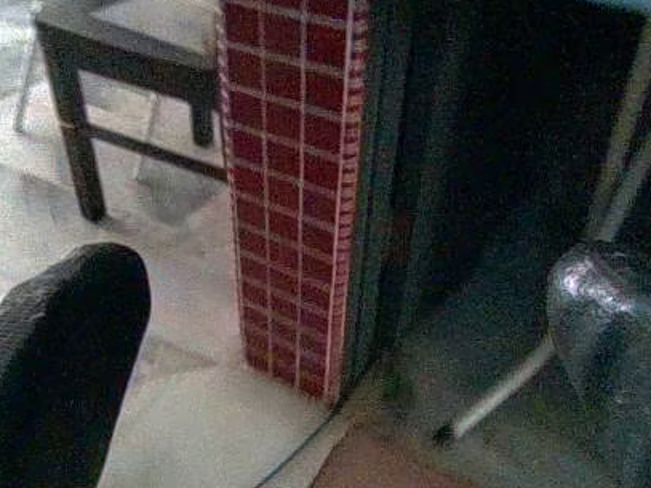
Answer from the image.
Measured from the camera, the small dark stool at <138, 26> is 39 inches away.
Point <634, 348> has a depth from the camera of 3 inches.
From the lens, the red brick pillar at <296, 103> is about 25 inches away.
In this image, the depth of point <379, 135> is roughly 28 inches.
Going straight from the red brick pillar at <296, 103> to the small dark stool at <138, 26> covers 18 inches.
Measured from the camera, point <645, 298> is 3 inches away.
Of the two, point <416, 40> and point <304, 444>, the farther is point <304, 444>.
